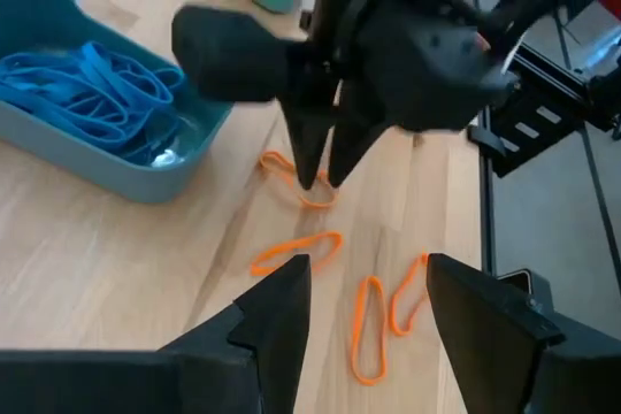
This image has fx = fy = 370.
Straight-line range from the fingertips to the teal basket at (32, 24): 29 centimeters.
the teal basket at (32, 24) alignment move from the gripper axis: Left by 21 centimeters and up by 9 centimeters.
